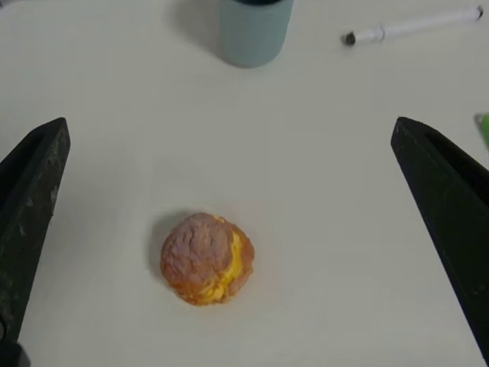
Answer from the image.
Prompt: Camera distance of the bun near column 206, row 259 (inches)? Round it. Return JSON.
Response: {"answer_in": 14}

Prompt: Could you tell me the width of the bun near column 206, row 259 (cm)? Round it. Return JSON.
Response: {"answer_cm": 7}

